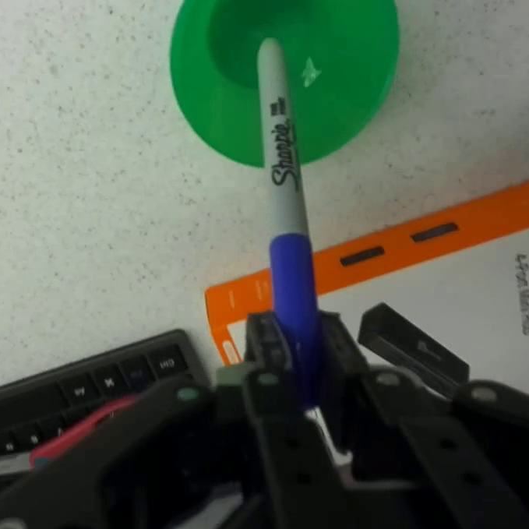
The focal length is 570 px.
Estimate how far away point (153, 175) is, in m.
0.300
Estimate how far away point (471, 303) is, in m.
0.288
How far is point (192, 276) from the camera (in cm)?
33.2
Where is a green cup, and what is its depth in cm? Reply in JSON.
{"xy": [338, 33], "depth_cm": 24.0}
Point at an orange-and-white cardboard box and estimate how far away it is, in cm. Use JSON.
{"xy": [484, 271], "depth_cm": 27.9}
